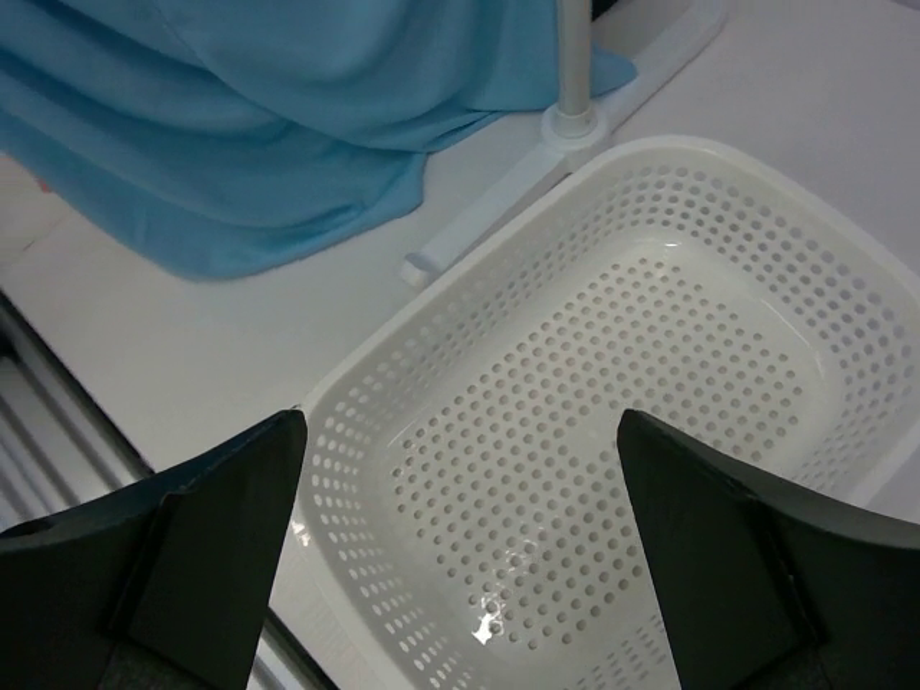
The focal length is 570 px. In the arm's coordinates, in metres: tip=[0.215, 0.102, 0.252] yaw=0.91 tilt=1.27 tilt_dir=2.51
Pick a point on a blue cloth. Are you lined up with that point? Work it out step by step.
Blue cloth: pixel (232, 135)
Spot straight below the gripper: (508, 522)
Error right in the picture ~ -0.185 m
Error up in the picture ~ 0.262 m
Picture right, in the arm's axes = (cos(yaw), sin(yaw)) = (cos(0.91), sin(0.91)) = (0.614, 0.790)
Picture up, in the arm's axes = (-sin(yaw), cos(yaw)) = (-0.790, 0.614)
Move = error right * picture right + error up * picture up = -0.185 * (0.614, 0.790) + 0.262 * (-0.790, 0.614) = (-0.321, 0.015) m
Goal = tip + move = (0.215, 0.102) + (-0.321, 0.015) = (-0.106, 0.117) m
Length of the move = sqrt((-0.321)**2 + 0.015**2) = 0.321 m
Lined up (within 0.02 m)? 0.321 >= 0.02, so no
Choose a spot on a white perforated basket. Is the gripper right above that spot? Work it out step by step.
White perforated basket: pixel (679, 286)
Spot straight below the gripper: (508, 522)
Error right in the picture ~ 0.132 m
Error up in the picture ~ 0.163 m
Picture right, in the arm's axes = (cos(yaw), sin(yaw)) = (cos(0.91), sin(0.91)) = (0.614, 0.790)
Picture up, in the arm's axes = (-sin(yaw), cos(yaw)) = (-0.790, 0.614)
Move = error right * picture right + error up * picture up = 0.132 * (0.614, 0.790) + 0.163 * (-0.790, 0.614) = (-0.048, 0.204) m
Goal = tip + move = (0.215, 0.102) + (-0.048, 0.204) = (0.167, 0.306) m
Length of the move = sqrt((-0.048)**2 + 0.204**2) = 0.210 m
Lined up (within 0.02 m)? 0.210 >= 0.02, so no
